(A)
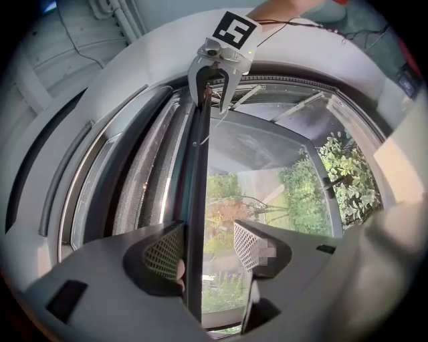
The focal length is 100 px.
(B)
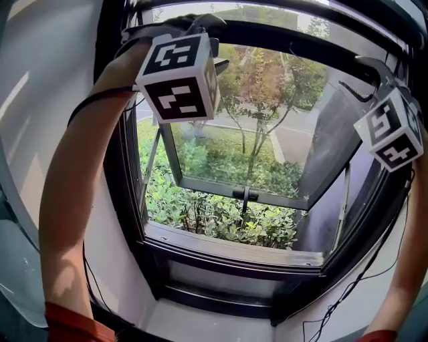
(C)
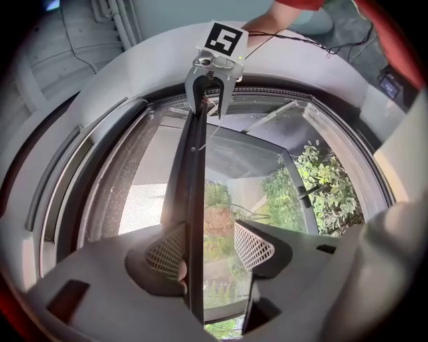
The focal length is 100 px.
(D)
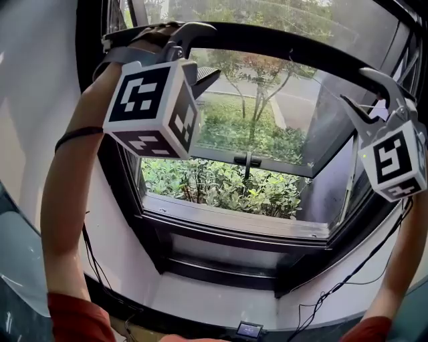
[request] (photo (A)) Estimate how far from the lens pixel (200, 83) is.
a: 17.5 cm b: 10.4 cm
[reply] a
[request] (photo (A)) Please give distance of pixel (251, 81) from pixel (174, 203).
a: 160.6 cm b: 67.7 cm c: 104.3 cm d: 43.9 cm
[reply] d
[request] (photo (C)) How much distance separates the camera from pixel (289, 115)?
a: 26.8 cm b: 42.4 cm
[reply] b
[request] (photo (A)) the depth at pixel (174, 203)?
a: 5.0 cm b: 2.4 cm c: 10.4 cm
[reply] c
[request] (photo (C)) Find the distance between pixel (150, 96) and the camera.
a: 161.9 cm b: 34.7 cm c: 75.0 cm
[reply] b
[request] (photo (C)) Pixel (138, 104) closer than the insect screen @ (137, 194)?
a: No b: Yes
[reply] a
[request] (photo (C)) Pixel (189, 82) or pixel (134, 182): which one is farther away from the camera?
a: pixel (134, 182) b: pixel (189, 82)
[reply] a
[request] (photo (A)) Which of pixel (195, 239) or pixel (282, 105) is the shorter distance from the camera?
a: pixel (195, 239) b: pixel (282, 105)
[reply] a
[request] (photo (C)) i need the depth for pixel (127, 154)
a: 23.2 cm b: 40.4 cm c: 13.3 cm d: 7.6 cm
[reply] a
